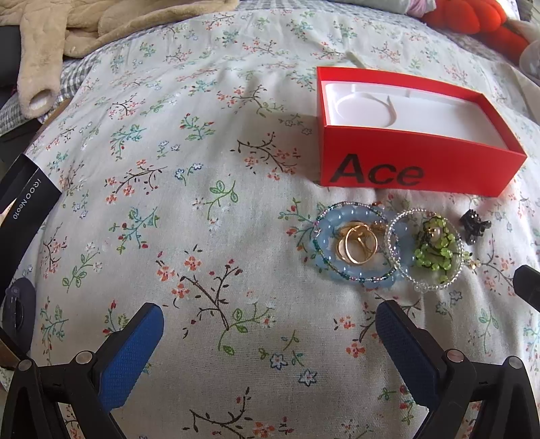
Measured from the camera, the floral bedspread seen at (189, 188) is 18.3 centimetres away.
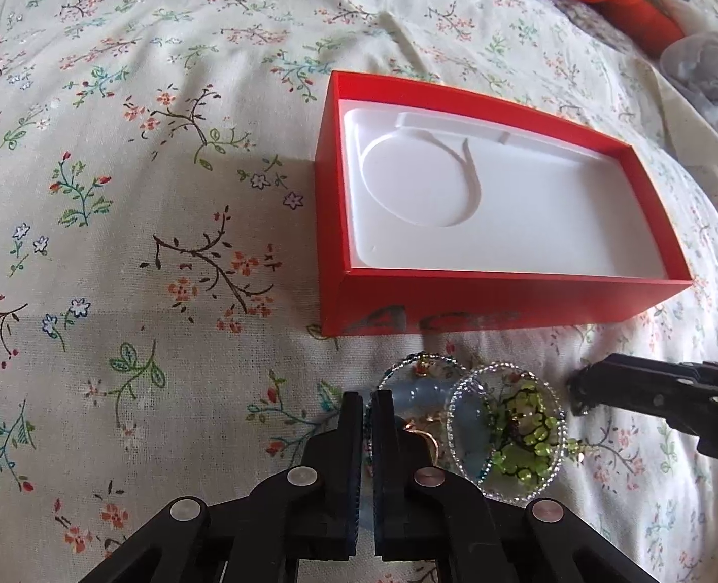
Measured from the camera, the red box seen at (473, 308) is 13.1 centimetres away.
